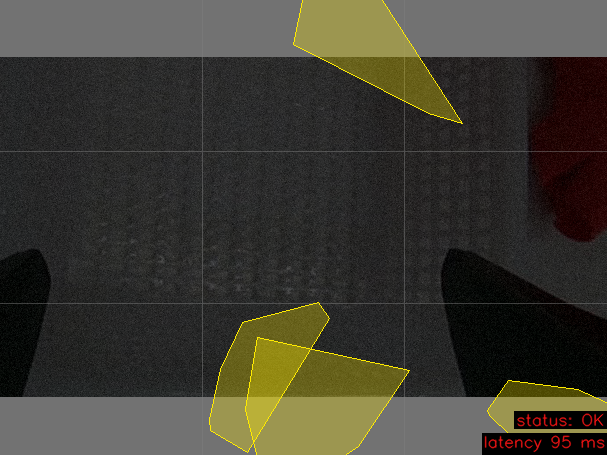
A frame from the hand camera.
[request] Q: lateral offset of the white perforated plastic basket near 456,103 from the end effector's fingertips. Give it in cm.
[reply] Looks like 11.9 centimetres right.
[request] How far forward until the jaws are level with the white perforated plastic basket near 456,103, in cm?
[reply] Estimated 20.2 centimetres.
